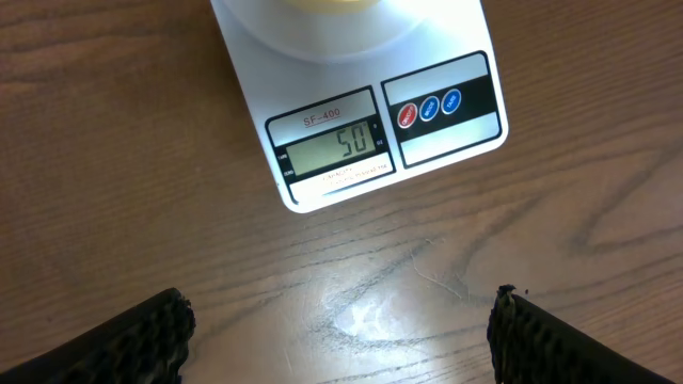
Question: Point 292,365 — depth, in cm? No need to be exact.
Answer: roughly 24 cm

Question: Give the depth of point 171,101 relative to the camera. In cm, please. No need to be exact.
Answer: roughly 22 cm

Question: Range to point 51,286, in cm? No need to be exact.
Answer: roughly 22 cm

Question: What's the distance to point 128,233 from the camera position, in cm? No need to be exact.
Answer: roughly 22 cm

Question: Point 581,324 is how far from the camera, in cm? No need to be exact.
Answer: roughly 25 cm

